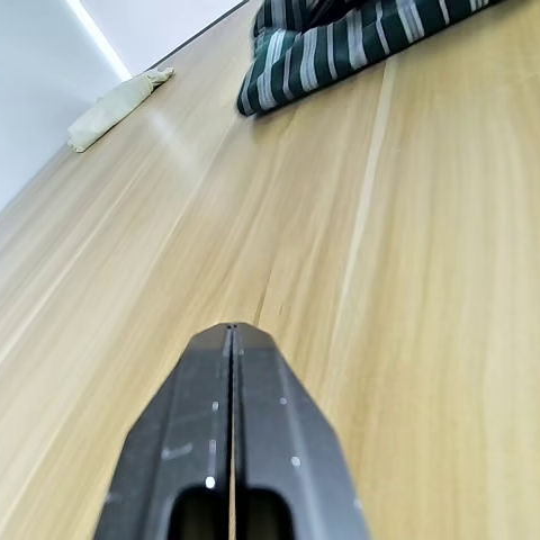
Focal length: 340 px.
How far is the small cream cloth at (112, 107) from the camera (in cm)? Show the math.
Real size ≈ 21.6 cm
Opposite edges: (68, 144), (157, 71)
Size in the image = √((157 - 68)² + (144 - 71)²) = 115 px
Depth = focal length · real size / size in the image = 340 · 21.6 / 115 = 63.9 cm
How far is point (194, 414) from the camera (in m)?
0.061
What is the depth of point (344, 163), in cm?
20.0
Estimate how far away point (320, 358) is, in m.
0.137
